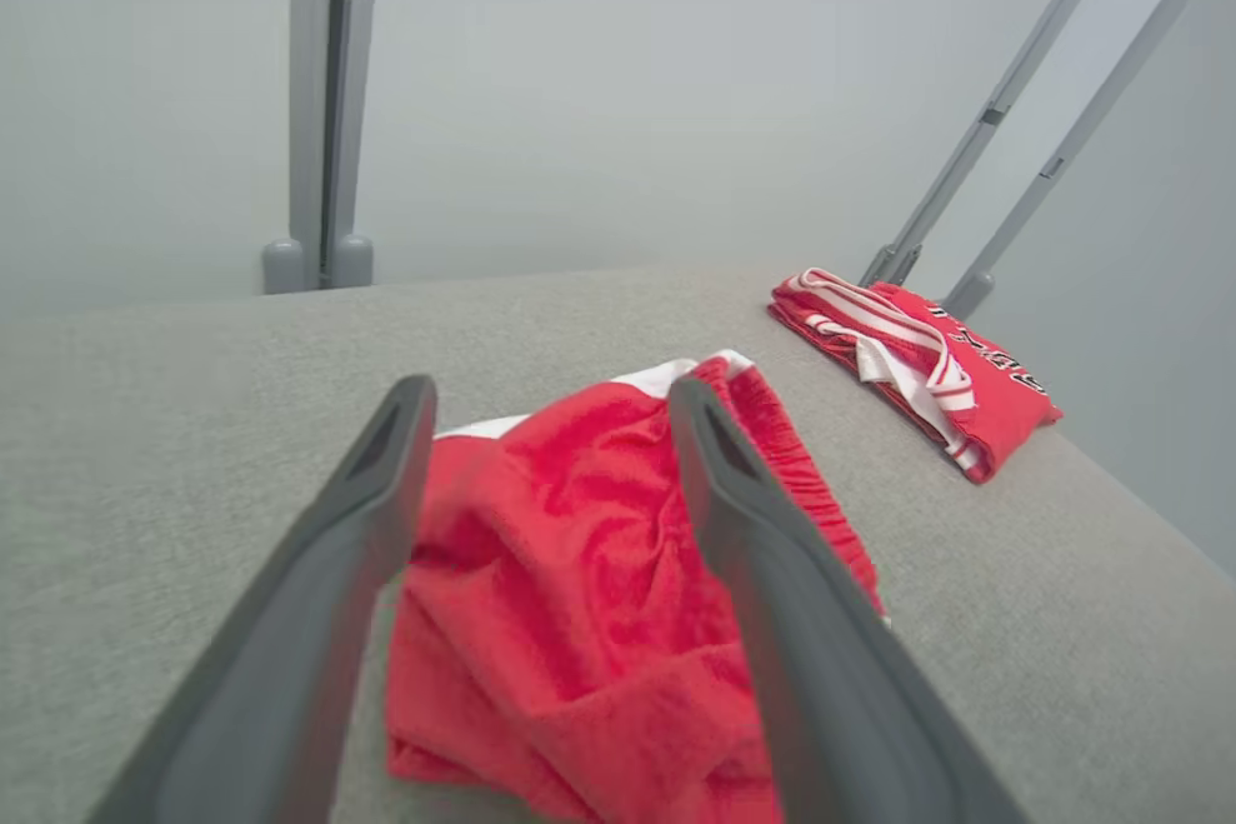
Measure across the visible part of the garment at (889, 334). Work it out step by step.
Real span ≈ 17.9 cm
Edges: (811, 269), (1021, 443)
Span in the image = sqrt((1021 - 811)^2 + (443 - 269)^2) = 273 px
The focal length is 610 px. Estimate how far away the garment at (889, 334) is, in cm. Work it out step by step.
Distance = focal length * real span / span in the image = 610 * 17.9 / 273 = 40.0 cm
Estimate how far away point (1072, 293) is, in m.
0.951
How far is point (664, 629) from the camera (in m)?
0.144
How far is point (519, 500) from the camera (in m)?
0.166
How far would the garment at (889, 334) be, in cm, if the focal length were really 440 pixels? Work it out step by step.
Distance = focal length * real span / span in the image = 440 * 17.9 / 273 = 28.8 cm
